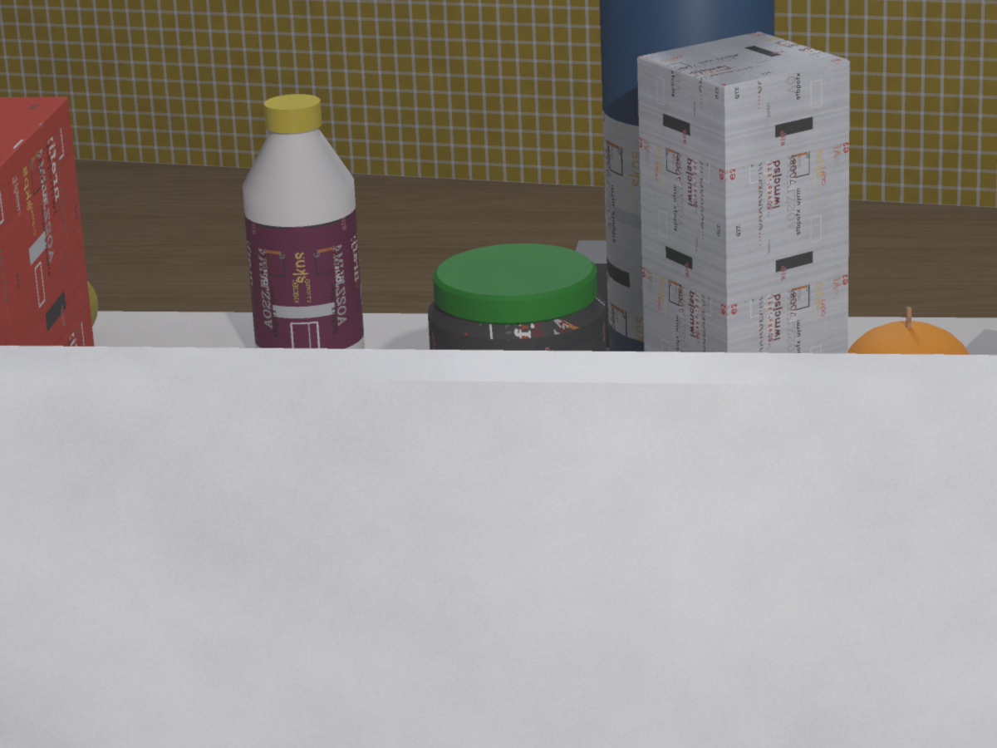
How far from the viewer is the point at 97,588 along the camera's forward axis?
65.3cm

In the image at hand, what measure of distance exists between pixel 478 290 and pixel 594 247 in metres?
0.23

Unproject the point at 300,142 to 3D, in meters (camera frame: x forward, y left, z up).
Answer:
(1.402, 0.105, 0.123)

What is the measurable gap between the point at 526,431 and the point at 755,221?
0.61 metres

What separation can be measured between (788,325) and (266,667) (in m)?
0.63

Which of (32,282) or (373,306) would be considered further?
(373,306)

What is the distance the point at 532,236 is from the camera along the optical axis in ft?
14.07

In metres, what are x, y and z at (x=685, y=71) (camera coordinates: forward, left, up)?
(1.208, -0.085, 0.138)

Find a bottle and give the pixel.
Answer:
(302, 235)

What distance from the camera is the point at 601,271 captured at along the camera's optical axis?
56.97 inches

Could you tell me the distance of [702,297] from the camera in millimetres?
1237

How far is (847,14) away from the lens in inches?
168.57

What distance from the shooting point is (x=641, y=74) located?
1238 mm

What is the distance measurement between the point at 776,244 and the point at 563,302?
10.5 cm

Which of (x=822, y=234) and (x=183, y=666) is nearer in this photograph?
(x=183, y=666)

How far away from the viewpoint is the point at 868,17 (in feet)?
14.02

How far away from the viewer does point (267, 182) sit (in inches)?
55.24
